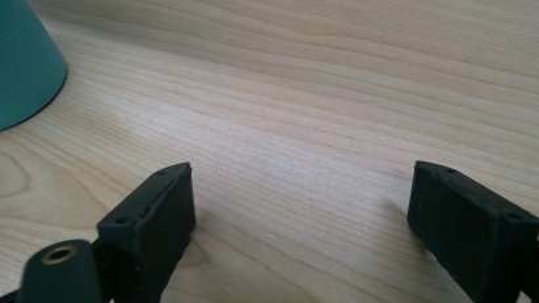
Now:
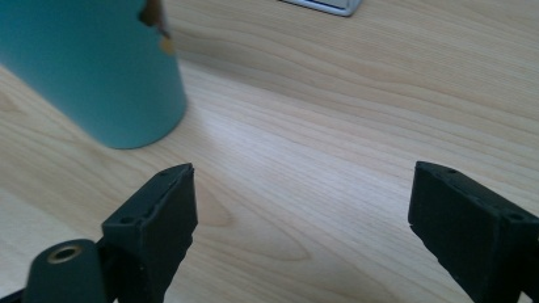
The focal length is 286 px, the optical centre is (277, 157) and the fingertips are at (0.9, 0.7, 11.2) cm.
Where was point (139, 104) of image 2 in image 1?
out of view
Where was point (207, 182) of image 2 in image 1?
[85, 171]
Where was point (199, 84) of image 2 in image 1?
[88, 51]
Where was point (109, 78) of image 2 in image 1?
out of view
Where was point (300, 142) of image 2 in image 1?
[209, 112]
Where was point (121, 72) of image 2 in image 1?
out of view
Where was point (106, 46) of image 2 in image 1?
out of view
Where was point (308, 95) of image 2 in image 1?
[224, 56]
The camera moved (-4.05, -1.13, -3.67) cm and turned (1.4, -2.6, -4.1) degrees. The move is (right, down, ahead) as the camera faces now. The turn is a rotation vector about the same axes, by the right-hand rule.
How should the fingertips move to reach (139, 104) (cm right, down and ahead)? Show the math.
Same point in image 1: out of view, so can't triangulate
Depth ~ 15.3 cm
Right of the camera = (x - centre x) * depth / focal length = (139 - 277) * 15.3 / 286 = -7.4 cm
Down from the camera = (y - centre y) * depth / focal length = (104 - 157) * 15.3 / 286 = -2.8 cm
Offset = (right, down, depth) - fingertips = (-7.4, -2.8, 15.3) - (0.9, 0.7, 11.2) = (-8.3, -3.5, 4.1) cm
Between the fingers? no
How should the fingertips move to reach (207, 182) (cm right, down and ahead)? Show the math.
Same point in image 1: (85, 171)
Lens distortion: small
With the camera's turn undone = (85, 171) rotated by (-1.4, 2.6, 4.1) degrees = (102, 165)
Parallax in x = 102 - 207 = -105 px
Pixels from centre = 102 - 277 = -175 px
Depth = (focal length * move right - pixels from centre * move ahead) / parallax = (286 * (-4.05) - (-175) * (-3.67)) / (-105) = (-1158.3 - 642.25) / (-105) = -1800.55 / (-105) = 17.1 cm
Right of the camera = (x - centre x) * depth / focal length = (207 - 277) * 17.1 / 286 = -4.2 cm
Down from the camera = (y - centre y) * depth / focal length = (182 - 157) * 17.1 / 286 = 1.5 cm
Offset = (right, down, depth) - fingertips = (-4.2, 1.5, 17.1) - (0.9, 0.7, 11.2) = (-5.1, 0.8, 5.9) cm
Between the fingers? no
